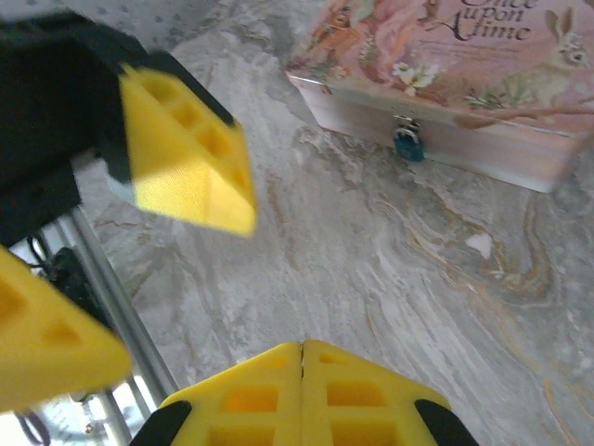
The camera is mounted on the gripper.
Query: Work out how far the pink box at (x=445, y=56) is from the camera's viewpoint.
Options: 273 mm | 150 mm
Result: 273 mm
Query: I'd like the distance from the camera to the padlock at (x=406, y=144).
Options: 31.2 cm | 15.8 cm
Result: 31.2 cm
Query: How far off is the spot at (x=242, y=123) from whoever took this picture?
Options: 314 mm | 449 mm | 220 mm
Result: 449 mm
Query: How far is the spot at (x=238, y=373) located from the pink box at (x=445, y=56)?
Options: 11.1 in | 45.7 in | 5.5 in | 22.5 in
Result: 11.1 in
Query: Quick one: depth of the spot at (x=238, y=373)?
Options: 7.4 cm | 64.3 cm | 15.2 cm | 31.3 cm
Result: 7.4 cm
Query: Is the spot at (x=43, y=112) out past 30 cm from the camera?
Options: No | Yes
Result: No
